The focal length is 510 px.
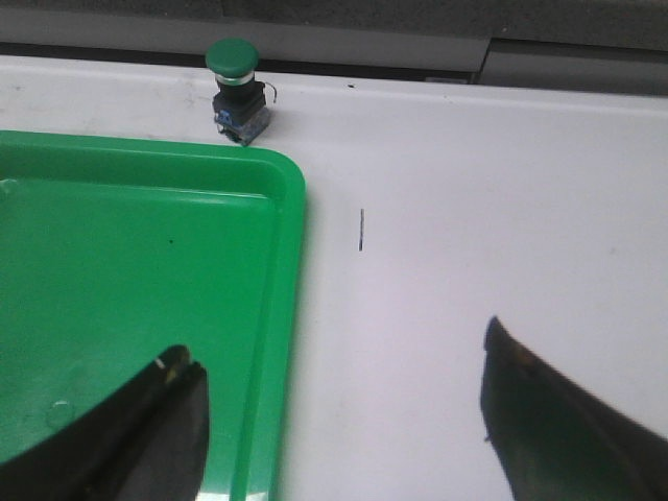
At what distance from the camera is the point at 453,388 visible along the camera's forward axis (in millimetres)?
320

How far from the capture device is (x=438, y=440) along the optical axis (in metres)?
0.303

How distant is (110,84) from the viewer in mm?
456

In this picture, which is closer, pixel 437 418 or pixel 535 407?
pixel 535 407

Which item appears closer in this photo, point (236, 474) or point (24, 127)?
point (236, 474)

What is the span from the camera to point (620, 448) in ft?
0.230

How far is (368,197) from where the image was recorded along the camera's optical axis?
1.308ft

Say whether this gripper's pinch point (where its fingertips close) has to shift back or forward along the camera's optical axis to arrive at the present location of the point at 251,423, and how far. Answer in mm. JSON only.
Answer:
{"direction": "forward", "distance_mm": 164}

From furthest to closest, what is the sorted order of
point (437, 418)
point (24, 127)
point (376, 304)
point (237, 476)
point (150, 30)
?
1. point (150, 30)
2. point (24, 127)
3. point (376, 304)
4. point (437, 418)
5. point (237, 476)

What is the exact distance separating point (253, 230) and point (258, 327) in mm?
78

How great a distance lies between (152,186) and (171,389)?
322mm

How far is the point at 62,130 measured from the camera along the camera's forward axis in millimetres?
424

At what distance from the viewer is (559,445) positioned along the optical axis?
79 mm

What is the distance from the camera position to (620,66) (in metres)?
0.455

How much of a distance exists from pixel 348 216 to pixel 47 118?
0.265 m

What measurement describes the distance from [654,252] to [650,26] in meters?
0.178

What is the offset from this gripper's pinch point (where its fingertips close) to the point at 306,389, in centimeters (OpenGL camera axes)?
(-1.8, -6.1, -19.8)

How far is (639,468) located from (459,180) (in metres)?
0.361

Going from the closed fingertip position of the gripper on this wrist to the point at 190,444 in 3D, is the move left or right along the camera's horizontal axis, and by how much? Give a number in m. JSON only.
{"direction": "left", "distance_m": 0.031}

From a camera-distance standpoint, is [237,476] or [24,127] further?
[24,127]

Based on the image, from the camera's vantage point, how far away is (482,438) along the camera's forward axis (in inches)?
11.98

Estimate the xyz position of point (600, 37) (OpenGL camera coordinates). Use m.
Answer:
(0.217, 0.162, -0.417)

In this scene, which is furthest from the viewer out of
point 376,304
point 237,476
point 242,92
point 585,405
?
point 242,92

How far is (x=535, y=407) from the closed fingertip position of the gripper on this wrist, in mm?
43

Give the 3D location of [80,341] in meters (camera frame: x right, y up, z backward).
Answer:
(-0.157, -0.065, -0.325)

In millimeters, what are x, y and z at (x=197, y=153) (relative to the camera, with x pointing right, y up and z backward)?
(-97, 61, -375)
